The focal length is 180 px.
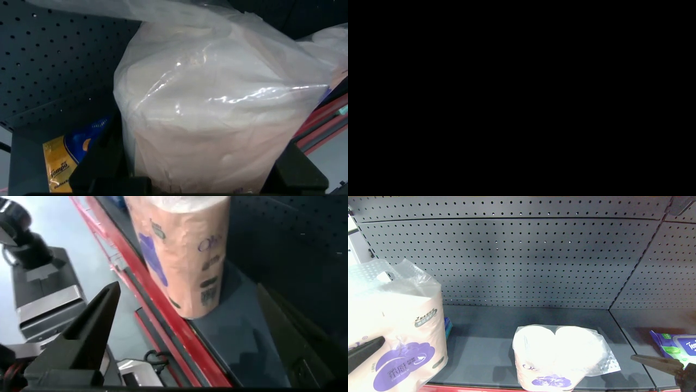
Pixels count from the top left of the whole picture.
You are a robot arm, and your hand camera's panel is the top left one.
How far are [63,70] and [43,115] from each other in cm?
12.9

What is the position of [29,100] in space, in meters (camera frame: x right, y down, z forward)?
(-0.310, 0.003, 0.383)

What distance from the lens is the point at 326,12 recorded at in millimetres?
590

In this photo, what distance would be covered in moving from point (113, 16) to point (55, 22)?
103 millimetres

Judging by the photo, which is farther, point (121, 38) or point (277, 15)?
point (277, 15)

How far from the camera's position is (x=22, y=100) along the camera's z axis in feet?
1.236

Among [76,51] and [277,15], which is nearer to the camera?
[76,51]

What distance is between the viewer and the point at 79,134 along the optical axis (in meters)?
0.341

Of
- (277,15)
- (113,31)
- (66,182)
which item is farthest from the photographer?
(277,15)

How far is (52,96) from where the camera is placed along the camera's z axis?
15.87 inches

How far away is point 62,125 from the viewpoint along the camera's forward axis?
0.413 meters

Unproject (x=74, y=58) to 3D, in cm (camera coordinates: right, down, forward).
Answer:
(-20.5, -8.4, 37.3)

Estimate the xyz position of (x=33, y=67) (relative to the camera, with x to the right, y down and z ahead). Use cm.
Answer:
(-27.4, -6.0, 34.7)

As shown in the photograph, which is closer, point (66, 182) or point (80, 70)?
point (66, 182)

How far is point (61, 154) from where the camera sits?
31.5cm

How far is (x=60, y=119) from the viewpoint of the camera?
0.421m

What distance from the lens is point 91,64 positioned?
39.7 centimetres

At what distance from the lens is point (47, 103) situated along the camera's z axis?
1.330ft

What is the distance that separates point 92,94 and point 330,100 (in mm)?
605

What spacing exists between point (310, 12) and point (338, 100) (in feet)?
0.947

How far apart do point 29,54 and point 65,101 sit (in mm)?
130

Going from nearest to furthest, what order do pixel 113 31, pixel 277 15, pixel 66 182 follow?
pixel 66 182 < pixel 113 31 < pixel 277 15

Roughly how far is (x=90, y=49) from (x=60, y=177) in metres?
0.249
